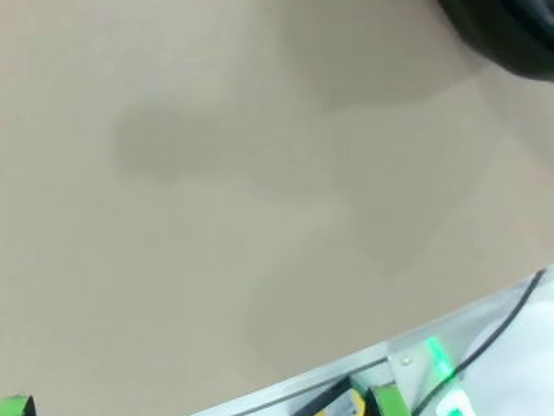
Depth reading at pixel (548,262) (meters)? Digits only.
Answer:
0.354
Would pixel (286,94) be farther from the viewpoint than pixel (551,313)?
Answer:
No.
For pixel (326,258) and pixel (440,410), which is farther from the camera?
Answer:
pixel (440,410)
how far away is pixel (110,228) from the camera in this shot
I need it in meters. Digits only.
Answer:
0.310
